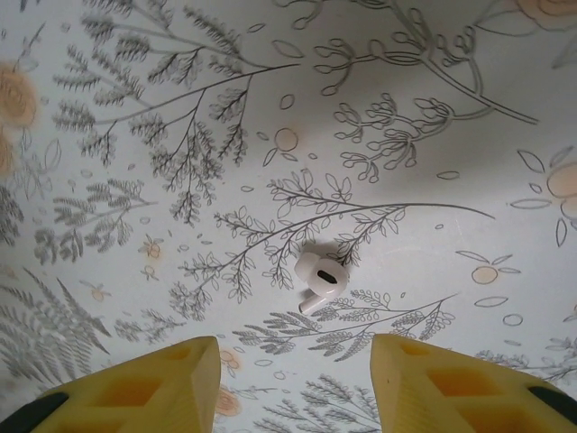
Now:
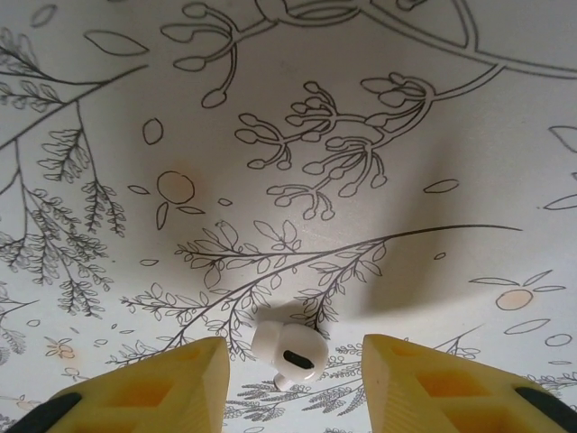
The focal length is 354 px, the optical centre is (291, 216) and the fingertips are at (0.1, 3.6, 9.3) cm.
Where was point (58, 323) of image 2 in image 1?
[161, 224]
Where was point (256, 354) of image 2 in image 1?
[292, 283]
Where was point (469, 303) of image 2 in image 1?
[453, 271]
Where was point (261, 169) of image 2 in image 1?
[342, 139]
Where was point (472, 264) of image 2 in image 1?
[460, 238]
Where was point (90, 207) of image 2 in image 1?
[227, 141]
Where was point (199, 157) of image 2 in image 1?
[308, 123]
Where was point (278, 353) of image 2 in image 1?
[309, 282]
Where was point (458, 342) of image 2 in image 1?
[440, 305]
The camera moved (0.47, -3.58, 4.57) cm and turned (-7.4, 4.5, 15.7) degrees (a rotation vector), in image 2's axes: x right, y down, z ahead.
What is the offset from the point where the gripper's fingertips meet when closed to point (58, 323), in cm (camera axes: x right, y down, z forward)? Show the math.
Same point in image 1: (161, 224)
Lens distortion: small
With the camera's turn undone = (161, 224) rotated by (7.4, -4.5, -15.7) degrees = (130, 218)
Parallax in y = 218 - 323 = -105 px
Pixels from centre = 218 - 216 = 2 px
Depth = (focal length * move down - pixels from centre * move ahead) / parallax = (354 * (-3.58) - 2 * 4.57) / (-105) = (-1267.32 - 9.14) / (-105) = -1276.46 / (-105) = 12.2 cm
Right of the camera: about -8.2 cm
Down from the camera: about 3.8 cm
Offset = (right, down, depth) - fingertips = (-8.2, 3.8, 12.2) - (0.1, 3.6, 9.3) = (-8.3, 0.2, 2.9) cm
Is that point where the fingertips would close? no
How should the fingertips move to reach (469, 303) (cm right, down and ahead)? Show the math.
Same point in image 1: (453, 271)
Lens distortion: small
With the camera's turn undone = (453, 271) rotated by (7.4, -4.5, -15.7) degrees = (423, 184)
Parallax in y = 184 - 303 = -119 px
Pixels from centre = 184 - 216 = -32 px
Depth = (focal length * move down - pixels from centre * move ahead) / parallax = (354 * (-3.58) - (-32) * 4.57) / (-119) = (-1267.32 - (-146.24)) / (-119) = -1121.08 / (-119) = 9.4 cm
Right of the camera = (x - centre x) * depth / focal length = (469 - 291) * 9.4 / 354 = 4.7 cm
Down from the camera = (y - centre y) * depth / focal length = (303 - 216) * 9.4 / 354 = 2.3 cm
Offset = (right, down, depth) - fingertips = (4.7, 2.3, 9.4) - (0.1, 3.6, 9.3) = (4.6, -1.3, 0.1) cm
Is that point where the fingertips would close? maybe
